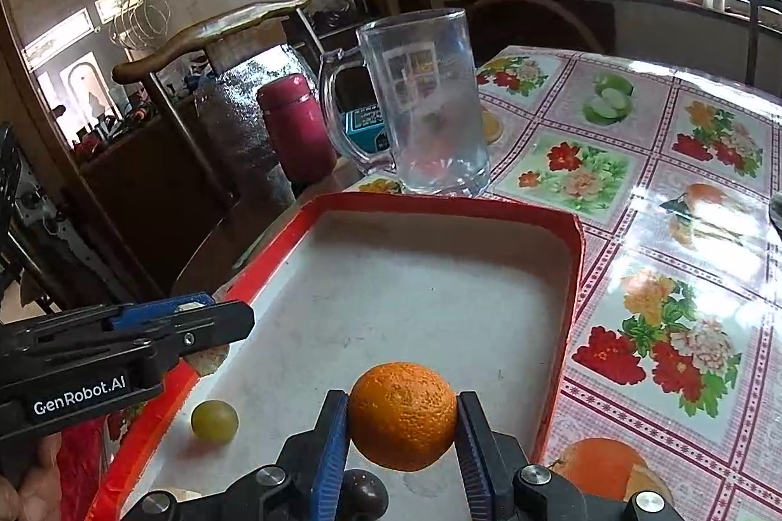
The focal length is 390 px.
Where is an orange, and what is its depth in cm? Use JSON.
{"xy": [401, 409], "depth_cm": 10.6}
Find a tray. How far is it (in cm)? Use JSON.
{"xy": [465, 289], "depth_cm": 23.9}
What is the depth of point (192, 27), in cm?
50.2
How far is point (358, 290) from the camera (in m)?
0.261
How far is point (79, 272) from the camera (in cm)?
86.1
